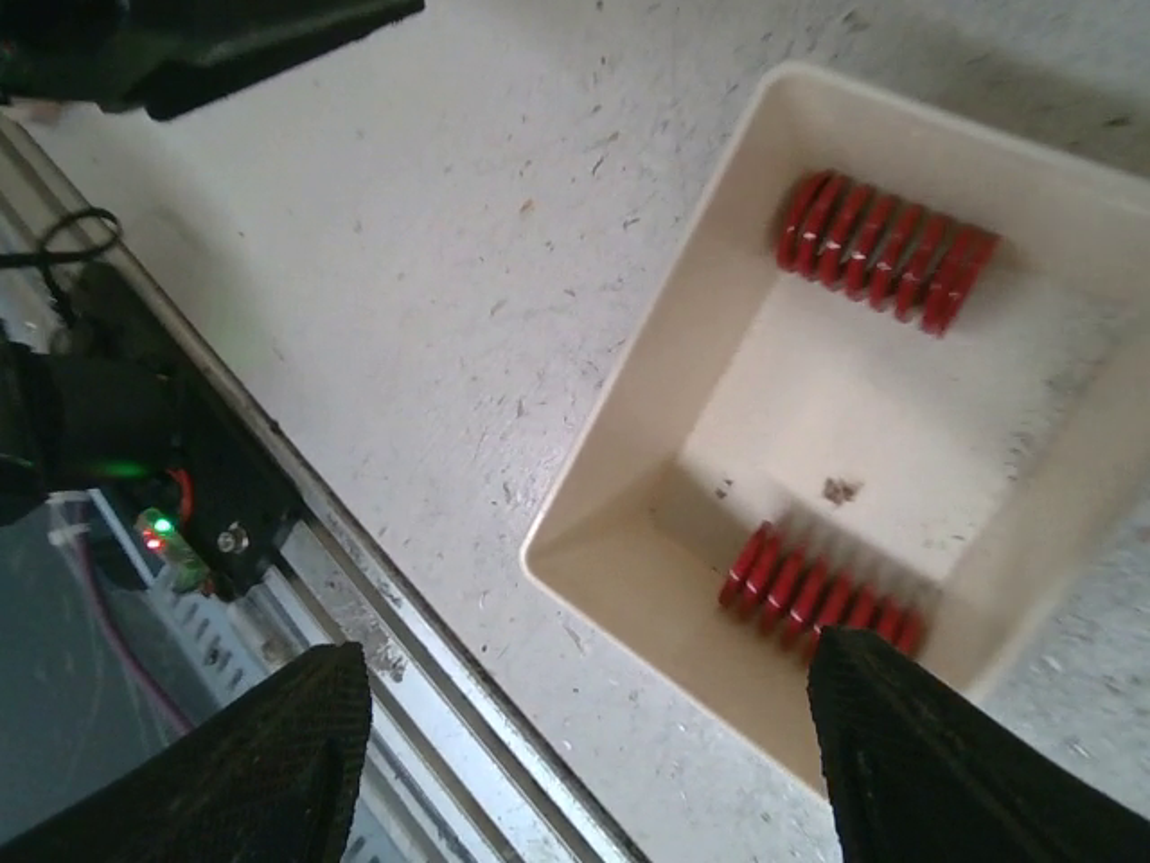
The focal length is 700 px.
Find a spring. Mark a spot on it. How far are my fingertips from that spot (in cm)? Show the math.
Where the fingertips would meet: pixel (576, 669), depth ~ 9.6 cm
Spring: pixel (856, 238), depth ~ 19.6 cm
Forward = object depth - fingertip depth = 19.6 - 9.6 = 10.0 cm
Right of the fingertips ~ 8.0 cm
Down from the fingertips ~ -8.7 cm
Total distance = sqrt(forward**2 + right**2 + down**2) = sqrt(10.0**2 + 8.0**2 + (-8.7)**2) = 15.5 cm
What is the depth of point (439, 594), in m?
0.291
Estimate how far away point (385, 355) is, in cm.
29.7
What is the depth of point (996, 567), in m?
0.186
